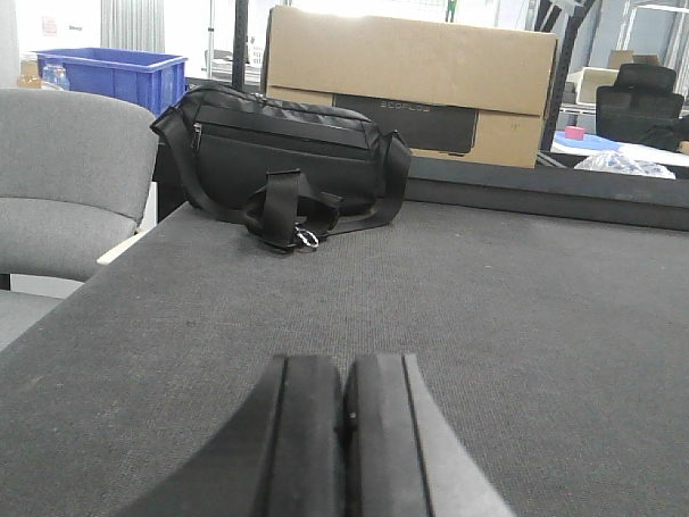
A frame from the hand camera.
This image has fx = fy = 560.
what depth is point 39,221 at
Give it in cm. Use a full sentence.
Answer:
The image puts point 39,221 at a depth of 115.8 cm.
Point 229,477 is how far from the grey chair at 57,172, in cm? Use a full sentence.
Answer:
The Euclidean distance from the grey chair at 57,172 to point 229,477 measures 125.6 cm.
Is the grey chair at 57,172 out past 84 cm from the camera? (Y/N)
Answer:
Y
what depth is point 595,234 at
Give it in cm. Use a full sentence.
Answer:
Point 595,234 sits 85.2 cm from the camera.
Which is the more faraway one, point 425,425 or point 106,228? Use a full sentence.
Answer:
Of the two, point 425,425 and point 106,228, the farther is point 106,228.
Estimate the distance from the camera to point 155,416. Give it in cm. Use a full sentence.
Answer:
Point 155,416 appears at a camera distance of 35.7 cm.
